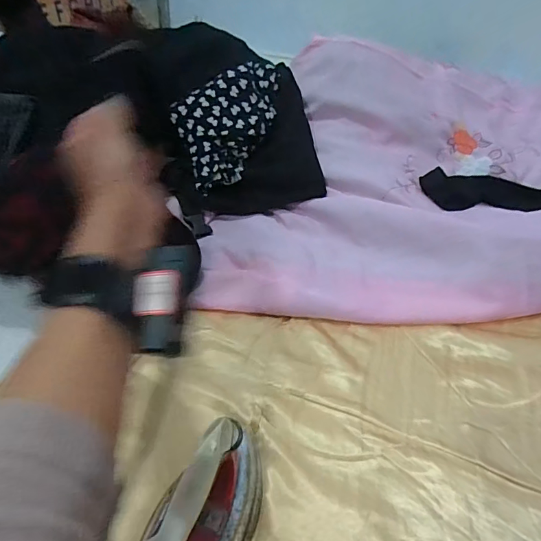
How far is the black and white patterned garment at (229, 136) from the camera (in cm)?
77.8
